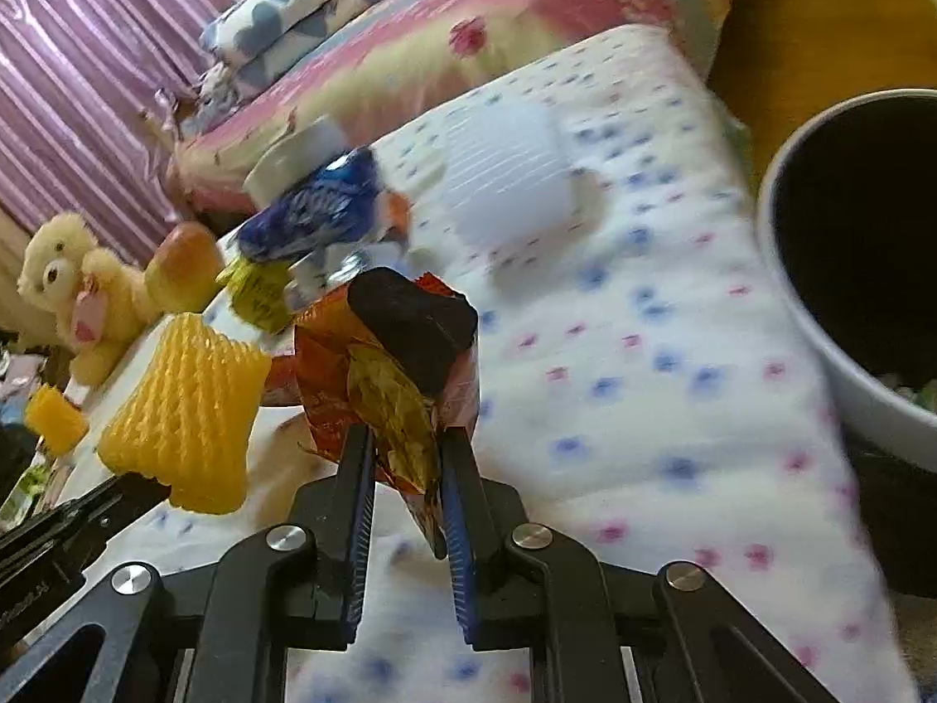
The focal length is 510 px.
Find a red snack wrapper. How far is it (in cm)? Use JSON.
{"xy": [388, 346], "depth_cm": 11.9}
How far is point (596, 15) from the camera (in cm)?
61.5
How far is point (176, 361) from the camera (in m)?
0.202
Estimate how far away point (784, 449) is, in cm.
11.0
